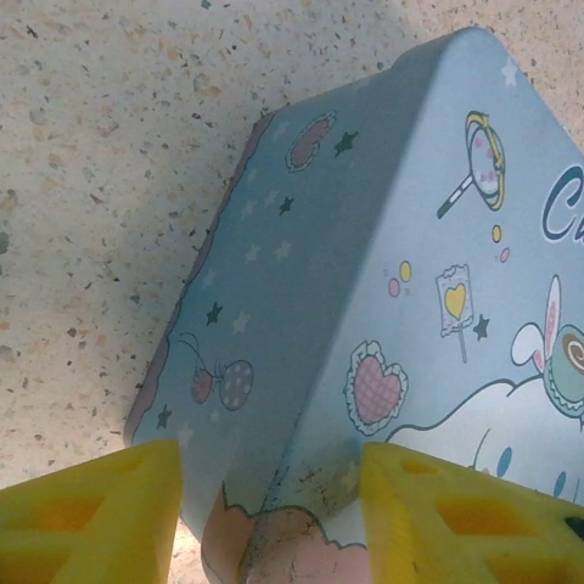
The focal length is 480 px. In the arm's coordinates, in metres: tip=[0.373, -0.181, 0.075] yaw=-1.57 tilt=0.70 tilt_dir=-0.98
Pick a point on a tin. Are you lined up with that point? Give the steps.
Tin: at (360, 243)
Going straight down, the gripper lands at: (269, 465)
Gap right in the image ≈ 0.015 m
Gap up in the image ≈ 0.044 m
Image right, in the arm's axes = (cos(yaw), sin(yaw)) = (cos(-1.57), sin(-1.57)) = (0.001, -1.000)
Image up, in the arm's axes = (-sin(yaw), cos(yaw)) = (1.000, 0.001)
Move = gap right · image right + gap up · image up = 0.015 · (0.001, -1.000) + 0.044 · (1.000, 0.001) = (0.044, -0.015) m
Target = tip + move = (0.373, -0.181) + (0.044, -0.015) = (0.417, -0.196) m
Length of the move = √(0.044² + (-0.015)²) = 0.046 m
Lined up (within 0.02 m)? 0.046 ≥ 0.02, so no
